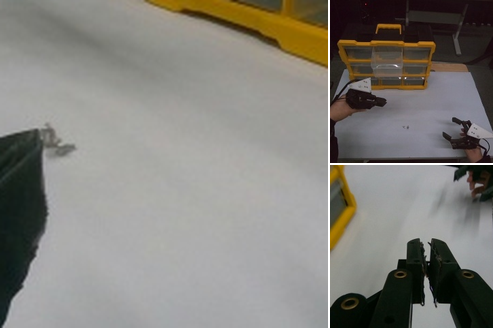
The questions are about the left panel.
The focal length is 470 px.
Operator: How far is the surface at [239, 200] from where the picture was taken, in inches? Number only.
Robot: 9.2
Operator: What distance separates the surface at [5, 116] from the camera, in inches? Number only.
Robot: 12.3
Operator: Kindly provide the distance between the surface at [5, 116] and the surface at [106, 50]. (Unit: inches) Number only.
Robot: 4.8
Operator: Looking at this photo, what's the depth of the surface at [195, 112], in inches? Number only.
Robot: 12.1
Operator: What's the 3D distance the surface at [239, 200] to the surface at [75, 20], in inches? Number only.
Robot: 12.2
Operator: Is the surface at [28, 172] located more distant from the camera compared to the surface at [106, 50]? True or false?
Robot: False.
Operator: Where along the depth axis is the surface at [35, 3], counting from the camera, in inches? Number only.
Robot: 20.6
